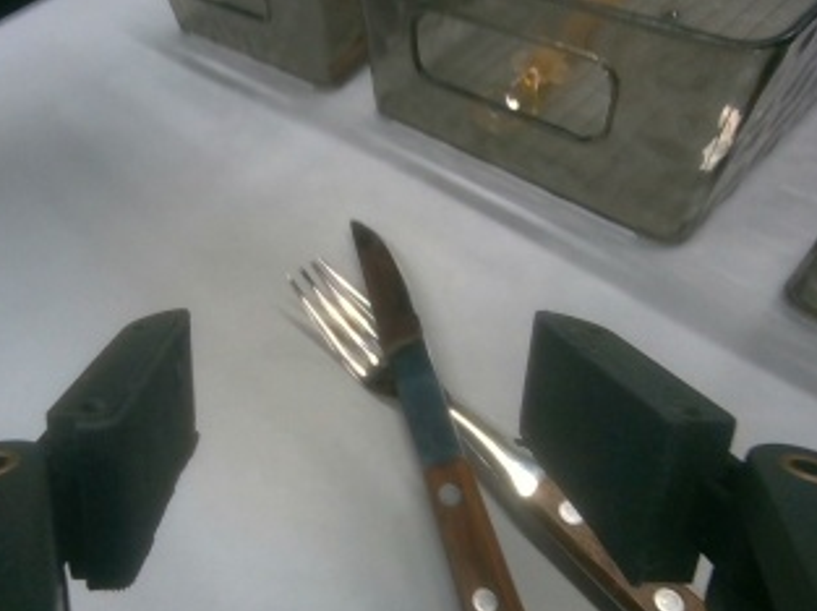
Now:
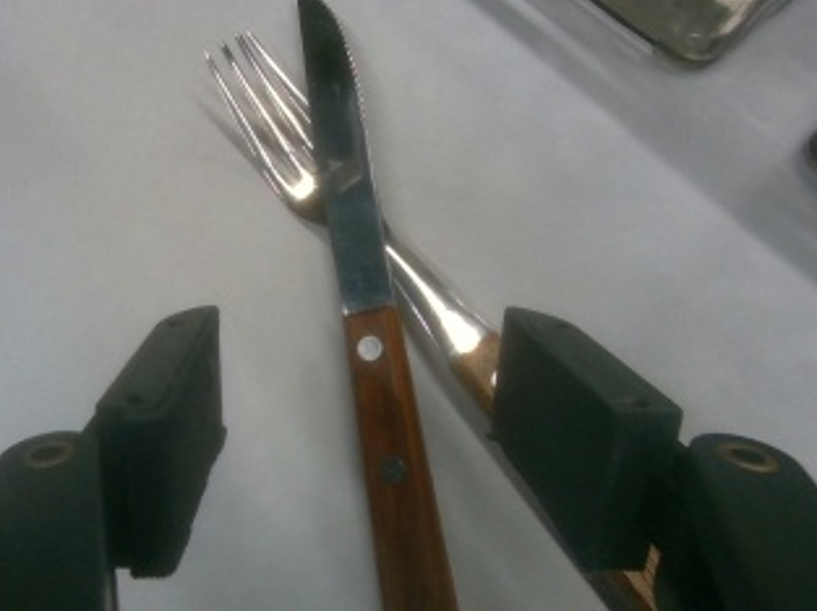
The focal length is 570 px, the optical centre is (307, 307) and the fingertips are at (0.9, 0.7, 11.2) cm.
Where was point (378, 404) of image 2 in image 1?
[463, 542]
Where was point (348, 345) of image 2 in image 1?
[431, 494]
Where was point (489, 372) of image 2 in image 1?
[555, 505]
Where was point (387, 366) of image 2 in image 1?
[467, 510]
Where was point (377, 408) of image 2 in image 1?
[463, 546]
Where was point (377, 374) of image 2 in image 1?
[459, 517]
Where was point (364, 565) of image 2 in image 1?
out of view
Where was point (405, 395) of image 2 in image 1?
[487, 533]
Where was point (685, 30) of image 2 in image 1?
[657, 218]
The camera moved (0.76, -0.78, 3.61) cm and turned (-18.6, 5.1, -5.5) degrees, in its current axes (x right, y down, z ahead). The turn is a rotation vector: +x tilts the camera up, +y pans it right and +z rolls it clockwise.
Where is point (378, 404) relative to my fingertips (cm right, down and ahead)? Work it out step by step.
In image 1: (463, 542)
Lens distortion: small
With the camera's turn undone = (463, 542) rotated by (18.6, -5.1, 5.5) degrees = (387, 353)
Disparity in y = 353 - 404 = -51 px
Pixels from centre = 353 - 307 = 46 px
Depth = (focal length × move down - pixels from centre × move ahead) / disparity = (570 × (-0.78) - 46 × 3.61) / (-51) = (-444.6 - 166.06) / (-51) = -610.66 / (-51) = 12.0 cm
Right of the camera = (x - centre x) × depth / focal length = (378 - 307) × 12.0 / 570 = 1.5 cm
Down from the camera = (y - centre y) × depth / focal length = (404 - 307) × 12.0 / 570 = 2.0 cm
From the fingertips = (right, down, depth) - fingertips = (1.5, 2.0, 12.0) - (0.9, 0.7, 11.2) = (0.6, 1.3, 0.8) cm
Between the fingers? maybe
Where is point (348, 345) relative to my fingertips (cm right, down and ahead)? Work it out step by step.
In image 1: (431, 494)
Lens distortion: small
With the camera's turn undone = (431, 494) rotated by (18.6, -5.1, 5.5) degrees = (365, 309)
Disparity in y = 309 - 345 = -36 px
Pixels from centre = 309 - 307 = 2 px
Depth = (focal length × move down - pixels from centre × move ahead) / disparity = (570 × (-0.78) - 2 × 3.61) / (-36) = (-444.6 - 7.22) / (-36) = -451.82 / (-36) = 12.6 cm
Right of the camera = (x - centre x) × depth / focal length = (348 - 307) × 12.6 / 570 = 0.9 cm
Down from the camera = (y - centre y) × depth / focal length = (345 - 307) × 12.6 / 570 = 0.8 cm
From the fingertips = (right, down, depth) - fingertips = (0.9, 0.8, 12.6) - (0.9, 0.7, 11.2) = (0.0, 0.1, 1.4) cm
Between the fingers? maybe
